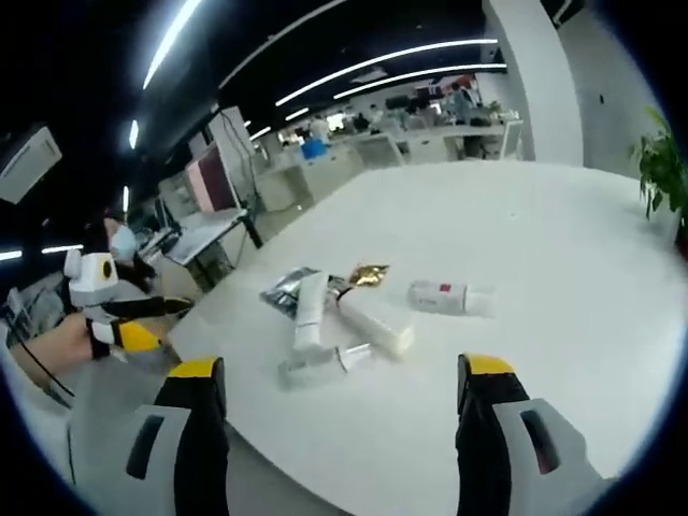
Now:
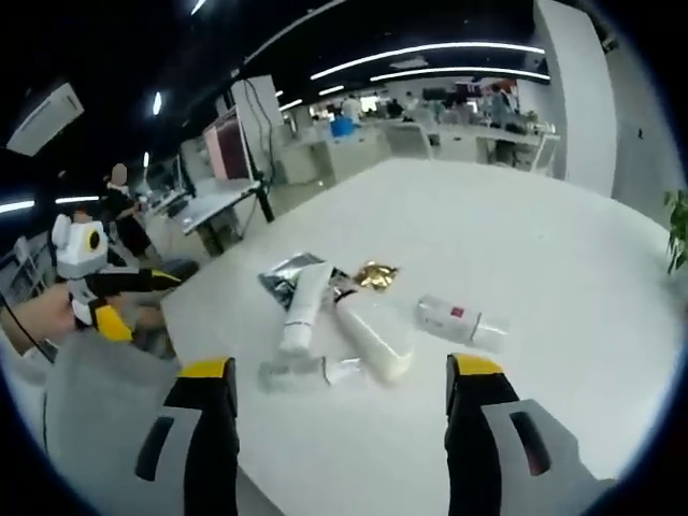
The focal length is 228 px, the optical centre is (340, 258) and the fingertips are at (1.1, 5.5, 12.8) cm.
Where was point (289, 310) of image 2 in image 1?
[296, 315]
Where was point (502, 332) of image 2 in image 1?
[489, 297]
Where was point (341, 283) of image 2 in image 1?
[339, 284]
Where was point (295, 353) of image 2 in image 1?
[308, 349]
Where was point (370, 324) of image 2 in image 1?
[371, 313]
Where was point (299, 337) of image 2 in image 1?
[310, 335]
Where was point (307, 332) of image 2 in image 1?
[317, 330]
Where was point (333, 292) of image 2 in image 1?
[333, 294]
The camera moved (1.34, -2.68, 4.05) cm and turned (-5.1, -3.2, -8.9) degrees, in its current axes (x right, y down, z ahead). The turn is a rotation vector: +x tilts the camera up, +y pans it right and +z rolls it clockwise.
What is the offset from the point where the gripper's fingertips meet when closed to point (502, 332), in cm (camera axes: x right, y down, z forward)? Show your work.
Same point in image 1: (489, 297)
Lens distortion: too large to triangulate
Depth ≈ 20.6 cm
Right of the camera ≈ 18.9 cm
Down from the camera ≈ 8.6 cm
From the fingertips = (right, down, depth) - fingertips = (18.9, 8.6, 20.6) - (1.1, 5.5, 12.8) = (17.8, 3.1, 7.8) cm
Would closing now pinch that exact spot? no
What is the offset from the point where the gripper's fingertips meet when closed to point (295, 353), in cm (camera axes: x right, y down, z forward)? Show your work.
Same point in image 1: (308, 349)
Lens distortion: small
Corrected for the turn = (308, 349) rotated by (5.1, 3.2, 8.9) degrees = (310, 321)
Disparity in y = 321 - 353 = -32 px
Pixels from centre = 321 - 258 = 63 px
Depth = (focal length × move down - pixels from centre × move ahead) / disparity = (228 × (-2.68) - 63 × 4.05) / (-32) = (-611.04 - 255.15) / (-32) = -866.19 / (-32) = 27.1 cm
Right of the camera ≈ -5.8 cm
Down from the camera ≈ 12.1 cm
From the fingertips = (right, down, depth) - fingertips = (-5.8, 12.1, 27.1) - (1.1, 5.5, 12.8) = (-6.9, 6.6, 14.3) cm
Would closing now pinch that exact spot? no
